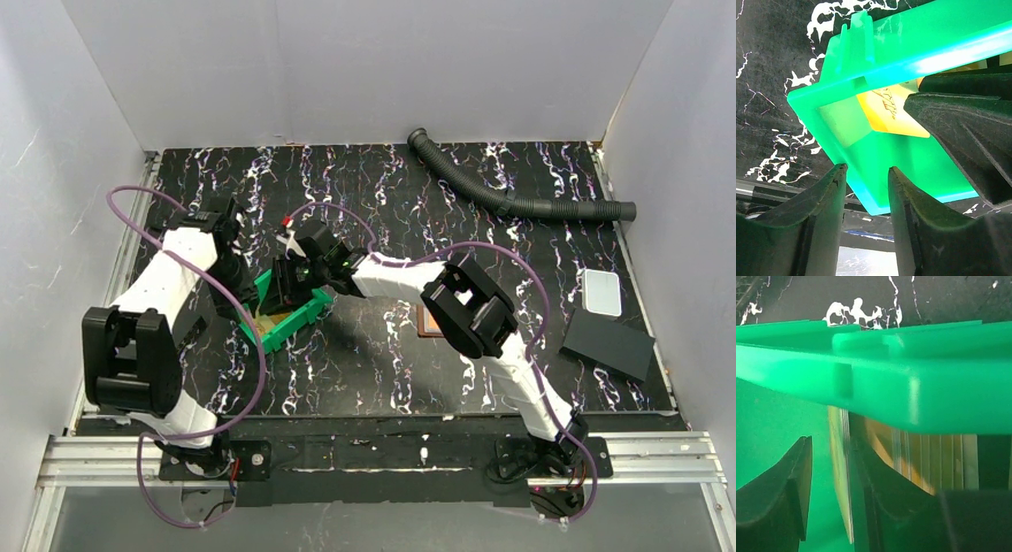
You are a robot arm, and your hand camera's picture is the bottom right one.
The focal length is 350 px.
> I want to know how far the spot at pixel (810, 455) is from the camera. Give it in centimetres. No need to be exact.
The spot at pixel (810, 455) sits about 16 centimetres away.
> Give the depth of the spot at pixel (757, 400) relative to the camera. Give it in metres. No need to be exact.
Depth: 0.17 metres.
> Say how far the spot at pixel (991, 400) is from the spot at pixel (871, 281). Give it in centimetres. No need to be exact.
12 centimetres
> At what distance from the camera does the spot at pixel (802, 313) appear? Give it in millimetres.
It's about 213 millimetres away.
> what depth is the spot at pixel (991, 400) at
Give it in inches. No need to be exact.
The camera is 2 inches from the spot at pixel (991, 400).
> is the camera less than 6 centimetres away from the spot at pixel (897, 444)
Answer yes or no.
no
